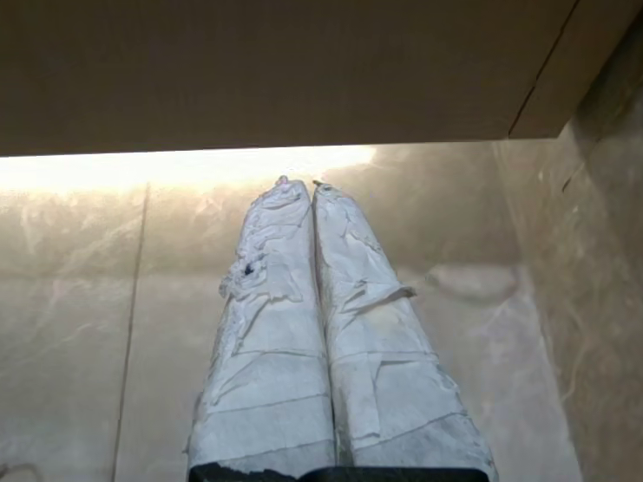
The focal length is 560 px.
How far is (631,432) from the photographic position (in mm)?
625

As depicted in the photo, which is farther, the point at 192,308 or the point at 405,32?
the point at 192,308

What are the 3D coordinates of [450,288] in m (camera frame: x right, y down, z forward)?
(0.184, 0.068, 0.835)

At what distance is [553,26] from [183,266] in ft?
1.866

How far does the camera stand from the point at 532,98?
63.7 cm

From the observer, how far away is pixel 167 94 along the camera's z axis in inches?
23.27

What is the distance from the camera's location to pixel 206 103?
1.990 feet

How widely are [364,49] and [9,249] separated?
634 mm

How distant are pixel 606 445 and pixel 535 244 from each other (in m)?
0.272

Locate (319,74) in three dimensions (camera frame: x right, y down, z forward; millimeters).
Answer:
(-4, -174, 584)

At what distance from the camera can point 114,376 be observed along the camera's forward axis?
0.746 meters

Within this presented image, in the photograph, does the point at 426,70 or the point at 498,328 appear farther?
the point at 498,328

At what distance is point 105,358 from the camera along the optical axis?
0.758 metres

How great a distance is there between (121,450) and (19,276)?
31.7 centimetres

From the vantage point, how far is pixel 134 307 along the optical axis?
2.618ft

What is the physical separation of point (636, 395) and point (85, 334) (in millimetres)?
684

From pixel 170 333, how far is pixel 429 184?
47.2 cm

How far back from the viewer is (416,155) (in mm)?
956

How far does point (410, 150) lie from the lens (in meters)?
0.962

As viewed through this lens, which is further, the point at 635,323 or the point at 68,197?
the point at 68,197

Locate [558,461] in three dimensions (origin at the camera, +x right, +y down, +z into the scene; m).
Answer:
(0.291, 0.274, 0.726)
